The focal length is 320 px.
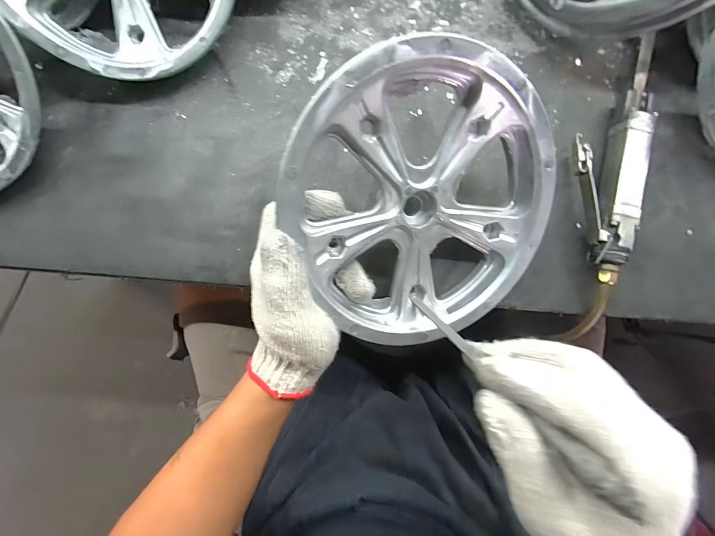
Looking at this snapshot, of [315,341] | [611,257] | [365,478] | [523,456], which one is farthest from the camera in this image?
[365,478]

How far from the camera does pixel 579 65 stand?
31.3cm

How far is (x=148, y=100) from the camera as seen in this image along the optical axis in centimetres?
32.5

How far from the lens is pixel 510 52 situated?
31.6 cm

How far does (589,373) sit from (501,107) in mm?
185

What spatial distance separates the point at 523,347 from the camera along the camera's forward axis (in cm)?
18.7

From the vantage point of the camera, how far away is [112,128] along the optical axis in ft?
1.05

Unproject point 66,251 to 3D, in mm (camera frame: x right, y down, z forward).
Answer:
(-287, -16, 318)

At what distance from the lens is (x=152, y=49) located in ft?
1.00

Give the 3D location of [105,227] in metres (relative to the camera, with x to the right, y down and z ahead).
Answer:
(-0.248, -0.040, 0.318)

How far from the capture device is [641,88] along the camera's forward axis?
0.949ft

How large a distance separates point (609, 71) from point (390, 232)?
0.28 metres

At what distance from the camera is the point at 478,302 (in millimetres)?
285

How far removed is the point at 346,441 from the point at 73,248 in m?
0.35

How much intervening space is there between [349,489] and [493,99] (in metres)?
0.39

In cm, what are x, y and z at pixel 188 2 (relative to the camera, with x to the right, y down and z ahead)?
(-17.2, -27.0, 32.8)

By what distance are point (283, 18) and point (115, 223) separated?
0.868 feet

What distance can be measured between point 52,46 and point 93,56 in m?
0.03

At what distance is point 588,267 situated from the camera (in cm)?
29.8

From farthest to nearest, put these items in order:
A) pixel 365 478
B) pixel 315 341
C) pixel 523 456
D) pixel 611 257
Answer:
pixel 365 478
pixel 611 257
pixel 315 341
pixel 523 456

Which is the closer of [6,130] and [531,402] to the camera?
[531,402]

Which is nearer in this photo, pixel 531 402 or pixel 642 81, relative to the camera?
pixel 531 402

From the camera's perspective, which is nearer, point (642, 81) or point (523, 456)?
point (523, 456)
